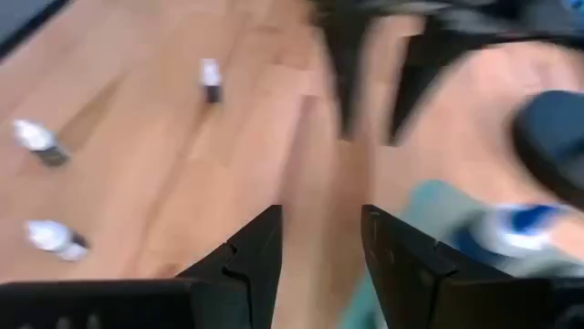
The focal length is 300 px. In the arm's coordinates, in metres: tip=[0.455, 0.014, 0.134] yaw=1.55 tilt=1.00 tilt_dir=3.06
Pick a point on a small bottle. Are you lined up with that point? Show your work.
Small bottle: pixel (35, 137)
Going straight down, the gripper lands at: (292, 301)
Error right in the picture ≈ -0.207 m
Error up in the picture ≈ 0.102 m
Picture right, in the arm's axes = (cos(yaw), sin(yaw)) = (cos(1.55), sin(1.55)) = (0.021, 1.000)
Picture up, in the arm's axes = (-sin(yaw), cos(yaw)) = (-1.000, 0.021)
Move = error right × picture right + error up × picture up = -0.207 × (0.021, 1.000) + 0.102 × (-1.000, 0.021) = (-0.106, -0.205) m
New position = tip + move = (0.455, 0.014) + (-0.106, -0.205) = (0.349, -0.191) m
Length of the move = √((-0.106)² + (-0.205)²) = 0.231 m
Lined up (within 0.02 m)? 0.231 ≥ 0.02, so no
